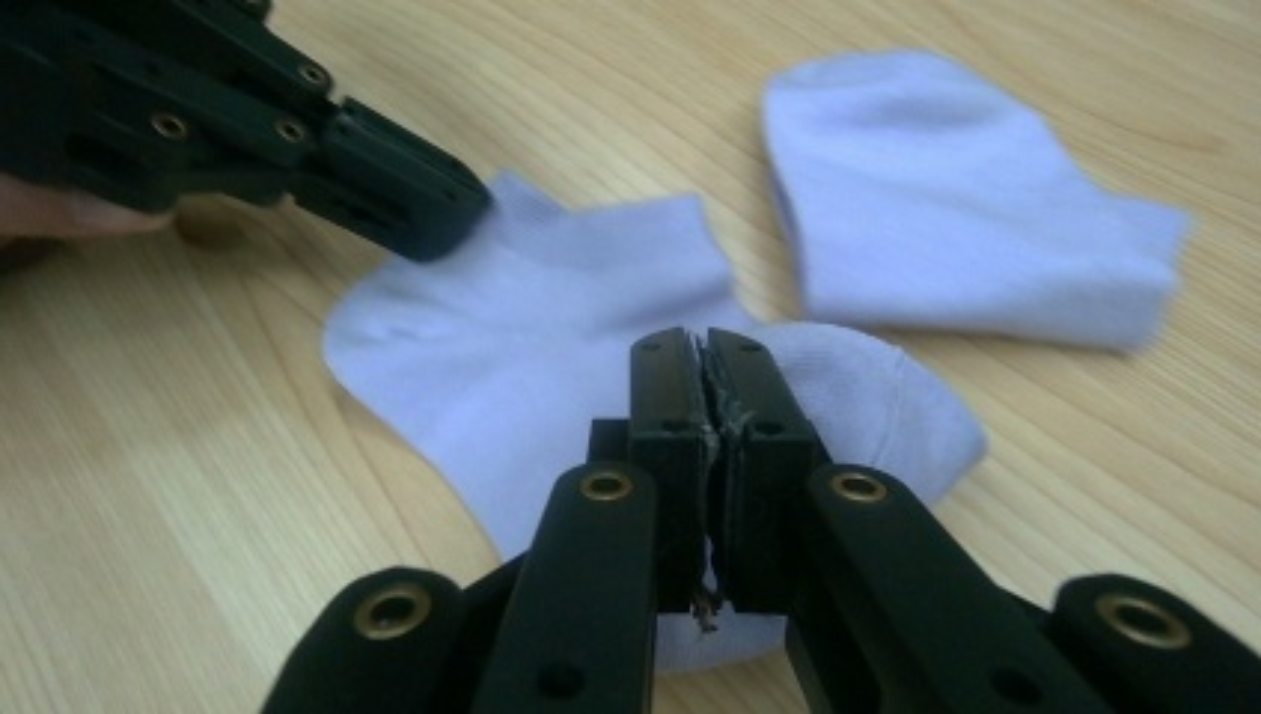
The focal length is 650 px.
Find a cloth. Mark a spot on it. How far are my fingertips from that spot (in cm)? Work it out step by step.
Where the fingertips would meet: at (680, 394), depth ≈ 11.2 cm
Cloth: at (956, 230), depth ≈ 14.8 cm
Forward = object depth - fingertip depth = 14.8 - 11.2 = 3.6 cm
Right of the fingertips ≈ 6.6 cm
Down from the fingertips ≈ -3.5 cm
Distance = sqrt(forward^2 + right^2 + down^2) = sqrt(3.6^2 + 6.6^2 + (-3.5)^2) = 8.3 cm
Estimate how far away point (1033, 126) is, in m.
0.174
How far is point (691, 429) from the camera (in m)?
0.076
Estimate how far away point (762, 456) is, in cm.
7.4
